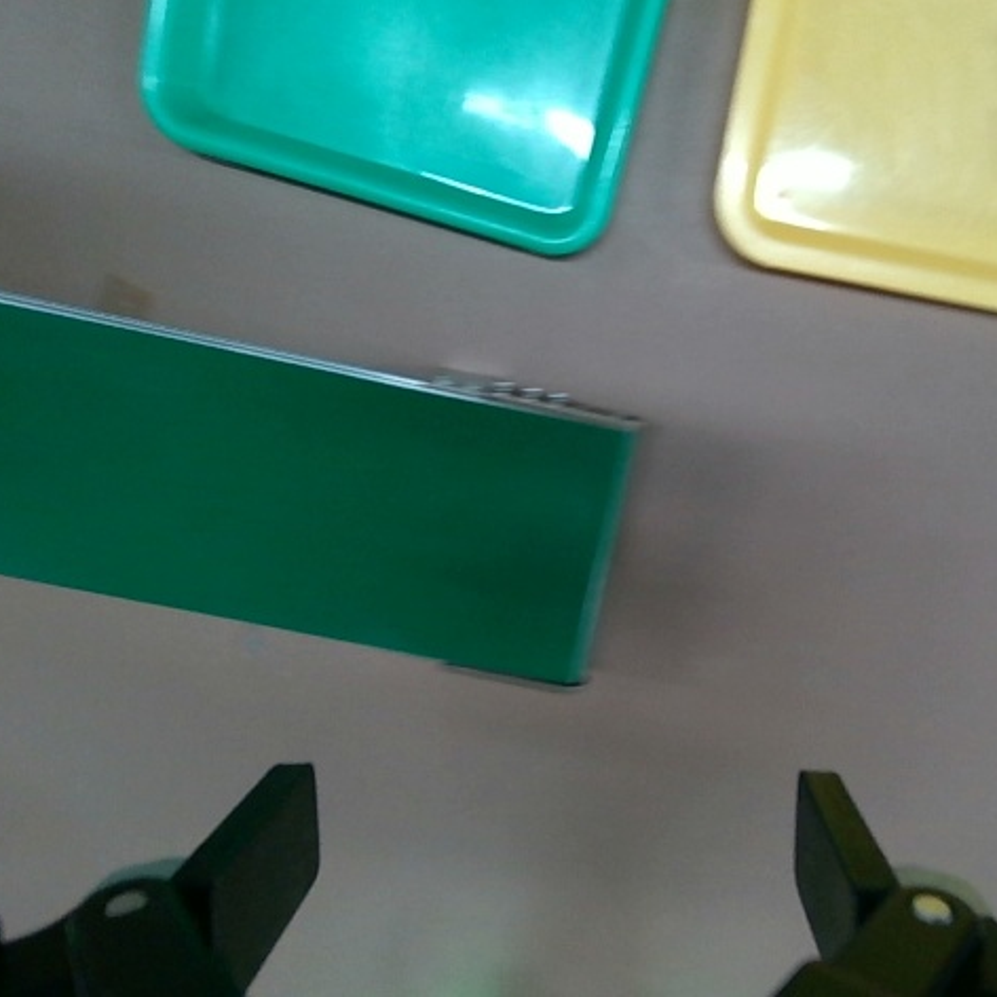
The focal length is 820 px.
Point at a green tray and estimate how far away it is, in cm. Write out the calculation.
Position in the image: (469, 108)
Edge pixels: (155, 119), (632, 119)
Span in pixels = 632 - 155 = 477 px
Physical span ~ 25.1 cm
Distance = focal length * physical span / span in pixels = 820 * 25.1 / 477 = 43.1 cm
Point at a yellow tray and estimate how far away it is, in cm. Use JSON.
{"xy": [888, 157], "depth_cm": 45.1}
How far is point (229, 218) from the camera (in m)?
0.463
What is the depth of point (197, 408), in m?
0.421
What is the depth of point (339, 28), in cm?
43.6
